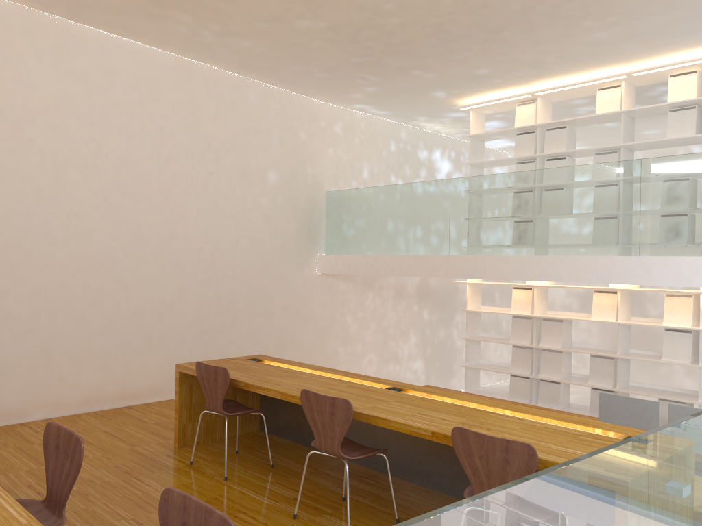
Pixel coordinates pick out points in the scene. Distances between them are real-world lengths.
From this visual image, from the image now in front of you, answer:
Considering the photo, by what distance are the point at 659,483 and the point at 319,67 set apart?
5082 mm

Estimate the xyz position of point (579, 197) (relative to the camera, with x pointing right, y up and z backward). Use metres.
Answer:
(1.92, 0.55, -5.11)

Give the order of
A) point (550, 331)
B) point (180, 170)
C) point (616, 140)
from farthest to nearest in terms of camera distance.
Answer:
point (616, 140) > point (550, 331) > point (180, 170)

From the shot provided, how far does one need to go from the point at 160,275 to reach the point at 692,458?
473cm

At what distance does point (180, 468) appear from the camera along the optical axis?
156 inches

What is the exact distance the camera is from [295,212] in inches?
277

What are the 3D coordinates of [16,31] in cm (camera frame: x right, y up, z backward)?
(-271, 188, -493)

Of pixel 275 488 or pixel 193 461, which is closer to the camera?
pixel 275 488

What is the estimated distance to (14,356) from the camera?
495cm

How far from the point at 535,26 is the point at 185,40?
310 cm

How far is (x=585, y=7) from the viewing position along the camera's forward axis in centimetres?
460

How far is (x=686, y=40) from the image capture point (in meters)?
5.14

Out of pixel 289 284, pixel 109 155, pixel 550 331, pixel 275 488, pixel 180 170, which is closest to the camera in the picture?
pixel 275 488

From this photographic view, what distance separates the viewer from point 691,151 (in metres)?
9.28

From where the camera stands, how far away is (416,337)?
28.3 feet

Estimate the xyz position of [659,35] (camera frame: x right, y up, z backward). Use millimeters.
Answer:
(2563, 1886, -5045)

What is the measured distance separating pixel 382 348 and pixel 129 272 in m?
3.68

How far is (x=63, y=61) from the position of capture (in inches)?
204

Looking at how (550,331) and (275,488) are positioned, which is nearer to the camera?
(275,488)

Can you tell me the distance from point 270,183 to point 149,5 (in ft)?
7.60

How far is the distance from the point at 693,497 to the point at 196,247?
15.9 ft

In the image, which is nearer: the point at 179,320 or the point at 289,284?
the point at 179,320

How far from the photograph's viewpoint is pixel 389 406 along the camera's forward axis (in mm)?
3221
